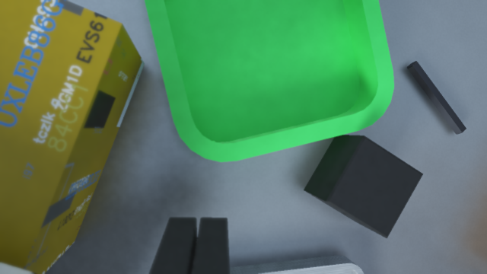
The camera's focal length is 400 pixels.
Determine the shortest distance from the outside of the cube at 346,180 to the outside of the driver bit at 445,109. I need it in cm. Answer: Approx. 3.2 centimetres.
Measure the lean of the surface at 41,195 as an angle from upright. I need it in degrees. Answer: Approx. 90 degrees.
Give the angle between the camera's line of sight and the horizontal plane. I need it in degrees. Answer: Approx. 81 degrees.
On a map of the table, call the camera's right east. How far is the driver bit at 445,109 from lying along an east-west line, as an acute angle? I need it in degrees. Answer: Approx. 50 degrees.
